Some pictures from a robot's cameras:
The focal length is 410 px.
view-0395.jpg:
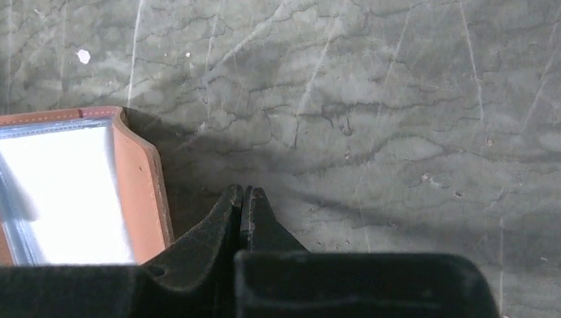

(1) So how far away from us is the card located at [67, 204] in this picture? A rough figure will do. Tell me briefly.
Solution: Roughly 7 inches.
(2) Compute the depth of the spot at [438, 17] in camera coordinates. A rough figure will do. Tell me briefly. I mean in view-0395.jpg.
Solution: Its depth is about 5 inches.
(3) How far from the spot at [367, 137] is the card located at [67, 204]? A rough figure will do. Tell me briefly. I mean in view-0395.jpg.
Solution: Somewhere around 6 inches.
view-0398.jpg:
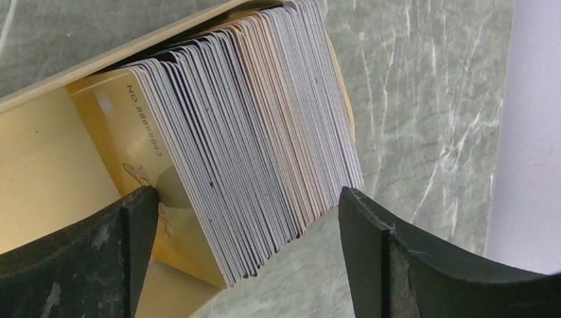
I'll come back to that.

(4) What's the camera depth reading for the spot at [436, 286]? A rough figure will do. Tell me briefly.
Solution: That's 3 inches.
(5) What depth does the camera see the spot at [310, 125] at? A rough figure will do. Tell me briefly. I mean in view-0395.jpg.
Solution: 6 inches.
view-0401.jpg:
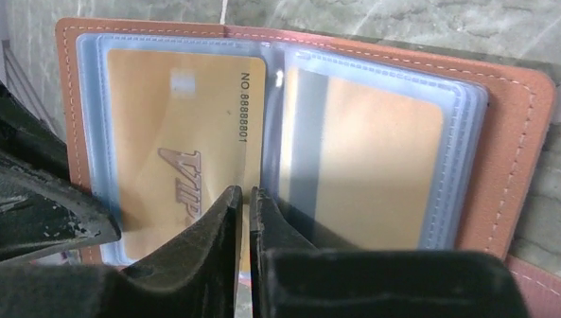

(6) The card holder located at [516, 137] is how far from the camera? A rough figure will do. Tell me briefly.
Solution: Close to 3 inches.
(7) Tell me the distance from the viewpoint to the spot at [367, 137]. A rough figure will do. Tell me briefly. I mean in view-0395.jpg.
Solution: About 5 inches from the camera.
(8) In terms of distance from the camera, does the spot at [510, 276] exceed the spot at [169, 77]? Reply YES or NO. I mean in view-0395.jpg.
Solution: NO
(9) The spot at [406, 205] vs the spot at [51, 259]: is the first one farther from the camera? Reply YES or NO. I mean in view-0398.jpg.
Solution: YES
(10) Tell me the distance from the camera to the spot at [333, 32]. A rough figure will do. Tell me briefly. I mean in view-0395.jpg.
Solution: 5 inches from the camera.
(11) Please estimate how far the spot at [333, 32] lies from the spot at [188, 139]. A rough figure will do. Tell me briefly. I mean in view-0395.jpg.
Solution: 3 inches
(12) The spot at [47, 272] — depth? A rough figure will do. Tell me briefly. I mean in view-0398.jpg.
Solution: Looks like 3 inches.
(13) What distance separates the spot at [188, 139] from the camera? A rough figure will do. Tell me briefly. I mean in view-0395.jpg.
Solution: The spot at [188, 139] sits about 7 inches away.
